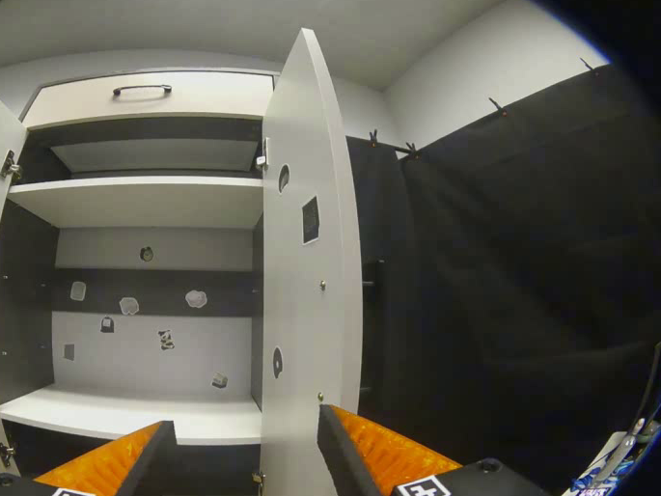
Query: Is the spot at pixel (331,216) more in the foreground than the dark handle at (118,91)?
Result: yes
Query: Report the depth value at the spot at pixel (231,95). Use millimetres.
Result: 542mm.
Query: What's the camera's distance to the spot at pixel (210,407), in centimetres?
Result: Maybe 55.0cm.
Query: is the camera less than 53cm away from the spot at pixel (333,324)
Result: yes
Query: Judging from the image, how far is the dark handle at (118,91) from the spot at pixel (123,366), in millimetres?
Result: Just about 729mm.
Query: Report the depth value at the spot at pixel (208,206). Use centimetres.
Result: Roughly 58.7cm.
